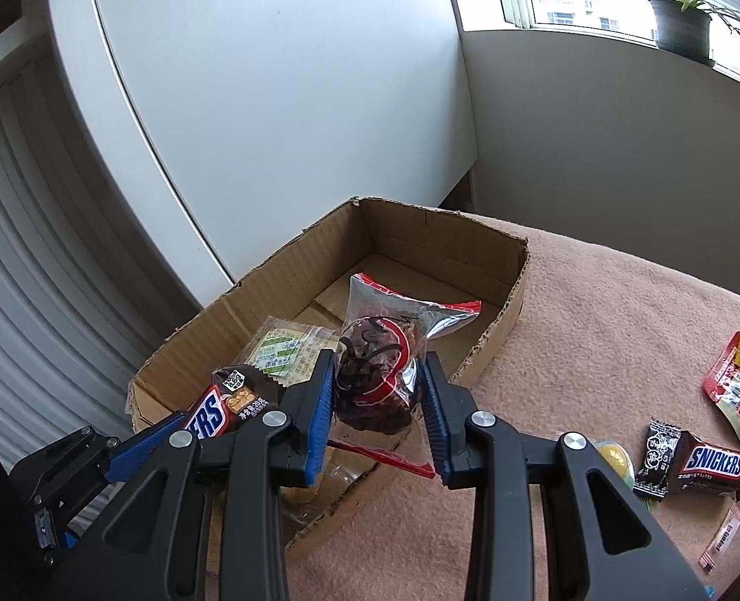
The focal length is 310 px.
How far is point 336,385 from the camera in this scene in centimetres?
10.2

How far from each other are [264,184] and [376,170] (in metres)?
0.177

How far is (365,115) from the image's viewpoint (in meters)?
0.346

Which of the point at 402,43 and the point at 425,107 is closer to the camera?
the point at 402,43

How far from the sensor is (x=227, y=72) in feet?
0.643

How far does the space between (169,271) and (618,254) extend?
0.392 meters

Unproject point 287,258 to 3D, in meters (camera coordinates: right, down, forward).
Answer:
(-0.066, -0.033, 0.243)

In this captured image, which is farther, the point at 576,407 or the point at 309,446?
the point at 576,407

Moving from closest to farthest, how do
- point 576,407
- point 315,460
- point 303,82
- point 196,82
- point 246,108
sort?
1. point 315,460
2. point 576,407
3. point 196,82
4. point 246,108
5. point 303,82

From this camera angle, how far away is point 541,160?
56.2cm

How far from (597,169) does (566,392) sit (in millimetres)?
579

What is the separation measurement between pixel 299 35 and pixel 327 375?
1.074 feet

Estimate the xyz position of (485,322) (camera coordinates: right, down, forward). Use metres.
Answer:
(0.082, 0.017, 0.212)

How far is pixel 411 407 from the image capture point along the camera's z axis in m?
0.095

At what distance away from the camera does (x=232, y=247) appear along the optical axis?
0.876ft

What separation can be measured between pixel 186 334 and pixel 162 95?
0.188 metres

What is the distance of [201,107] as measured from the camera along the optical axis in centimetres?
19.4

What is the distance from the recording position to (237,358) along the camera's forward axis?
0.238 meters

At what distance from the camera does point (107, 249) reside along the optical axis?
0.258m

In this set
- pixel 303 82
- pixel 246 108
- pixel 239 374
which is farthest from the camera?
pixel 303 82

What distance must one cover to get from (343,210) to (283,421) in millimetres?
215

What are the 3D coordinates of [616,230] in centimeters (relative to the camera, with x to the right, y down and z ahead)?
(56.5, -15.0, 53.9)

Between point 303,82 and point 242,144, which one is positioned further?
point 303,82
